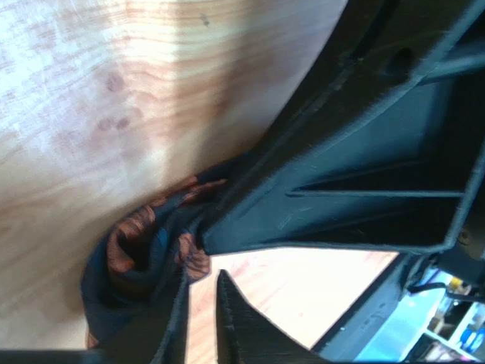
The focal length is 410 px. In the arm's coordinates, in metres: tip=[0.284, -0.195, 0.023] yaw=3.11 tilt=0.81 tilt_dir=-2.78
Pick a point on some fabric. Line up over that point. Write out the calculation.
Fabric: pixel (149, 249)
Going straight down, the gripper lands at: (173, 258)
Gap right in the image ≈ -0.018 m
Gap up in the image ≈ 0.019 m
Image right, in the arm's axes = (cos(yaw), sin(yaw)) = (cos(3.11), sin(3.11)) = (-1.000, 0.032)
Image up, in the arm's axes = (-sin(yaw), cos(yaw)) = (-0.032, -1.000)
Move = gap right × image right + gap up × image up = -0.018 × (-1.000, 0.032) + 0.019 × (-0.032, -1.000) = (0.017, -0.020) m
New position = tip + move = (0.284, -0.195) + (0.017, -0.020) = (0.301, -0.215) m
Length of the move = √(0.017² + (-0.020)²) = 0.026 m
Lined up to begin with (within 0.02 m)? 0.026 ≥ 0.02, so no
